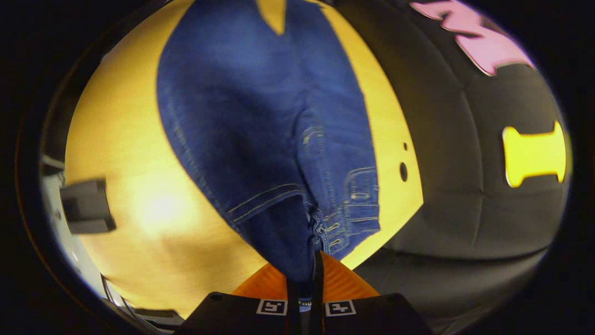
Depth-wise, which is further back, the surface at 421,252 or the surface at 150,190?
surface at 421,252
Depth-wise, which is further back, the surface at 416,79 or the surface at 428,184?
surface at 428,184
Depth-wise, which is further back, the surface at 444,133 or the surface at 155,197?
surface at 444,133
What distance separates the surface at 422,133 from the camera, in mm? No need to be exact. Just the number.
439
